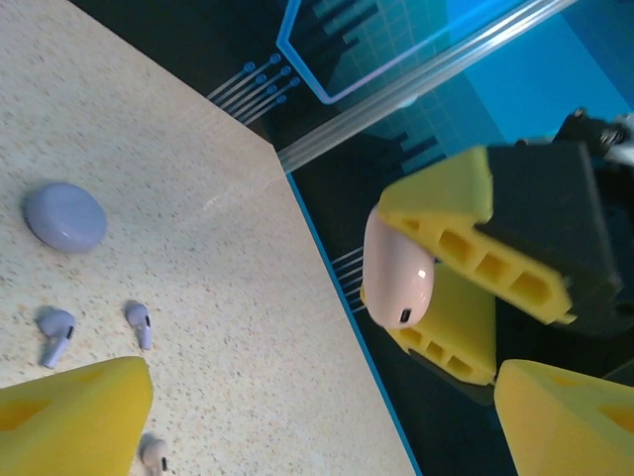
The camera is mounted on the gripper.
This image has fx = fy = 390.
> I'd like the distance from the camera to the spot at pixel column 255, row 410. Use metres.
About 0.355 metres.
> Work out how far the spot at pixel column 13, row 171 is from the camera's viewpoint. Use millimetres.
Roughly 249 millimetres.
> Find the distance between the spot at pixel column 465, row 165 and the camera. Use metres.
About 0.123 metres.
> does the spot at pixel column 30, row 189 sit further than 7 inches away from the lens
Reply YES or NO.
YES
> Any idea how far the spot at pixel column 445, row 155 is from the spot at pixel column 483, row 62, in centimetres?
Roughly 19.4 centimetres.
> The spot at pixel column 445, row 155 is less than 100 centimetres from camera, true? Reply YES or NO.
YES
